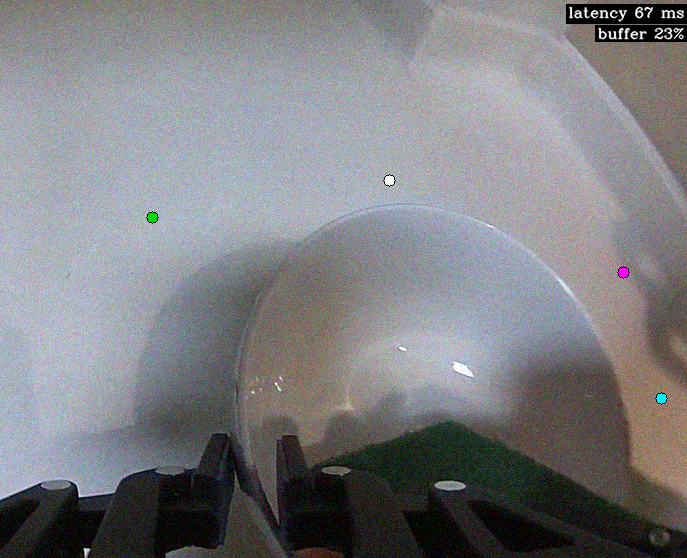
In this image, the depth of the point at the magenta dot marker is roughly 36 cm.
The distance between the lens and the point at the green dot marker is 24 cm.
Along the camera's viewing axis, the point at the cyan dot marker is 31 cm out.
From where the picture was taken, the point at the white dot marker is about 31 cm away.
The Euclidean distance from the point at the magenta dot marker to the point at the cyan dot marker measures 10 cm.
